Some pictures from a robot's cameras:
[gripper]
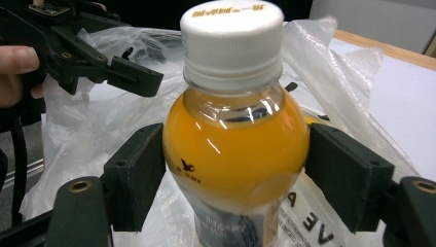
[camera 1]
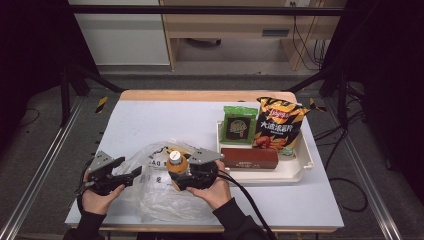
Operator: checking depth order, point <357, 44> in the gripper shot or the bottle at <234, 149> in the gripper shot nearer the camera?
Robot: the bottle at <234, 149> in the gripper shot
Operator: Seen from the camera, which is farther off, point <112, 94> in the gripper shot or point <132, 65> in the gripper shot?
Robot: point <112, 94> in the gripper shot
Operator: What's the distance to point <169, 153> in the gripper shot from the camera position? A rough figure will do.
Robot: 79 mm
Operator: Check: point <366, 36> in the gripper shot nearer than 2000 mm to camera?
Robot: yes
